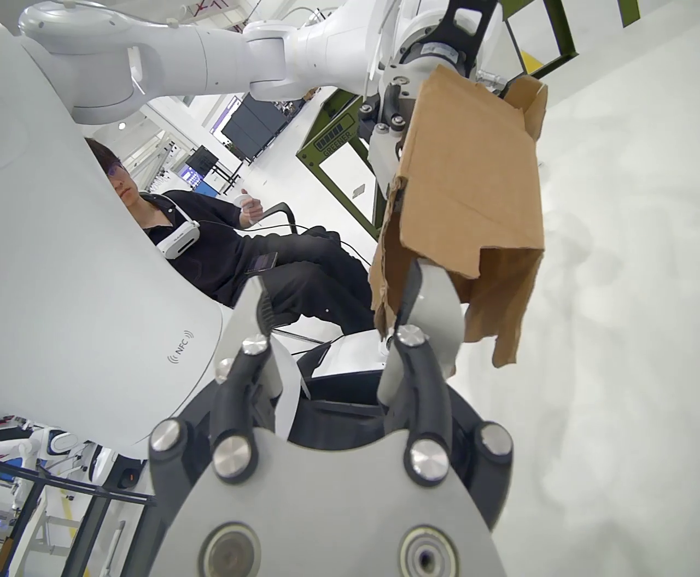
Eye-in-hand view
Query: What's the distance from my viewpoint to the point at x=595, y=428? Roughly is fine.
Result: 7 inches.
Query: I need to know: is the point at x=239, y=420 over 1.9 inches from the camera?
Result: Yes.
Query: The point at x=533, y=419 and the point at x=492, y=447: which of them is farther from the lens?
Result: The point at x=533, y=419.
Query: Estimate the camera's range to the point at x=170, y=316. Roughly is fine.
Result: 11 inches.
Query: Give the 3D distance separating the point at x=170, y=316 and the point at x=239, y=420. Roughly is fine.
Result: 11 inches.
